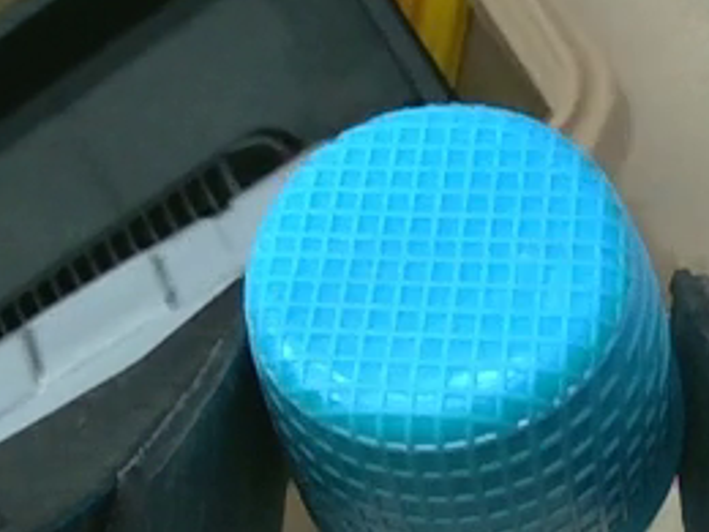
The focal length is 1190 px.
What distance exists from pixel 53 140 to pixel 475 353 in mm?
392

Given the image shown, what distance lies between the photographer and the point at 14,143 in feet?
1.556

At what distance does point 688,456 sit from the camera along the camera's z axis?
0.122 meters

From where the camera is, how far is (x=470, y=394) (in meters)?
0.101

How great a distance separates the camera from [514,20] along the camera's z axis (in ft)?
0.904

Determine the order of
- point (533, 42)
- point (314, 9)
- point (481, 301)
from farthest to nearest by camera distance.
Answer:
1. point (314, 9)
2. point (533, 42)
3. point (481, 301)

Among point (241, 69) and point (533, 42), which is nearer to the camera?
point (533, 42)

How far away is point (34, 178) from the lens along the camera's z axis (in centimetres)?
47.3

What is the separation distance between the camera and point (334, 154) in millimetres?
118

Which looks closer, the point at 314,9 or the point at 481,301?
the point at 481,301

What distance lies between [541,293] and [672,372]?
0.026 meters

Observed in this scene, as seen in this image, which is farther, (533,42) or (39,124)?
(39,124)

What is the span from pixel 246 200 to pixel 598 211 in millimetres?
220

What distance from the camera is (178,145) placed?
0.458m

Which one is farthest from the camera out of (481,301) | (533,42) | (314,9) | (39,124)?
(39,124)

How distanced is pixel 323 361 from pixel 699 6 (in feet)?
1.239

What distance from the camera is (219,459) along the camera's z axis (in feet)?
0.347

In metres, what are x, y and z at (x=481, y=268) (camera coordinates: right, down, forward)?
(0.012, 0.000, 0.108)

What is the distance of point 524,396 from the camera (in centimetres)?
10.1

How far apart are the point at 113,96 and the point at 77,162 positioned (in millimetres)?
29

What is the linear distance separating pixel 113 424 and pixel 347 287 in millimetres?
24

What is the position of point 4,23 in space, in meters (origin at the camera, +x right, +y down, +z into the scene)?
(-0.123, -0.087, 0.432)

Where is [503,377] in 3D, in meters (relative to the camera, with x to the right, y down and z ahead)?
(0.013, 0.009, 0.101)
